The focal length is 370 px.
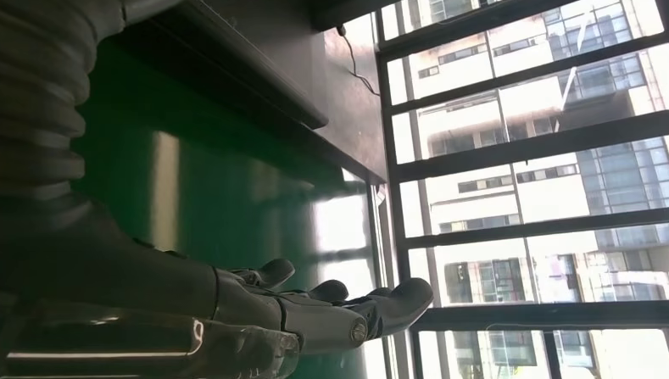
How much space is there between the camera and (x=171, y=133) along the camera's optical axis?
1.130 feet

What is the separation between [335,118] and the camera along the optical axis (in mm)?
582

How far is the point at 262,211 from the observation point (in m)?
0.460

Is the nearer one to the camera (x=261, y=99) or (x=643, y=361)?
(x=261, y=99)

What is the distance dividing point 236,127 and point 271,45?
102 millimetres

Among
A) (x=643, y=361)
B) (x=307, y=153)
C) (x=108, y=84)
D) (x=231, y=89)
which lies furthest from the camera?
(x=643, y=361)

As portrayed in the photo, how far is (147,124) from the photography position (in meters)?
0.323

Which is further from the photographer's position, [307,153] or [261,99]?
[307,153]

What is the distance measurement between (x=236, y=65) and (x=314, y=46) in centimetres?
16.5

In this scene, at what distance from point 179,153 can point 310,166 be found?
263mm

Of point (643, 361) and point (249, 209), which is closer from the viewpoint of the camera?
point (249, 209)

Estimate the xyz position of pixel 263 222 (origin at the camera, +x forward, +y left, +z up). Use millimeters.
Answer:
(457, 89, -42)

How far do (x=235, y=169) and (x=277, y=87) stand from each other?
105 mm

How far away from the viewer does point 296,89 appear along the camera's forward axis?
16.85 inches

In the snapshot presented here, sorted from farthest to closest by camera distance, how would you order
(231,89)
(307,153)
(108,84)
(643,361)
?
(643,361) > (307,153) > (231,89) > (108,84)

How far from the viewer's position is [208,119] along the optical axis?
1.288 feet

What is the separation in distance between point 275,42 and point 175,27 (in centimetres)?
12.0

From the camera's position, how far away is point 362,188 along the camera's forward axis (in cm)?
78.1

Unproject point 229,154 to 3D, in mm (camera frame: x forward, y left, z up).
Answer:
(416, 120, 39)

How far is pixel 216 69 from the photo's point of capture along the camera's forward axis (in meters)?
0.369

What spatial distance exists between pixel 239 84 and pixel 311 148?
19.8cm

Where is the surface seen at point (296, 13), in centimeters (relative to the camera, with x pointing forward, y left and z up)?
(46.0, 4.8, 22.1)

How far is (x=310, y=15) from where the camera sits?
49.4 centimetres
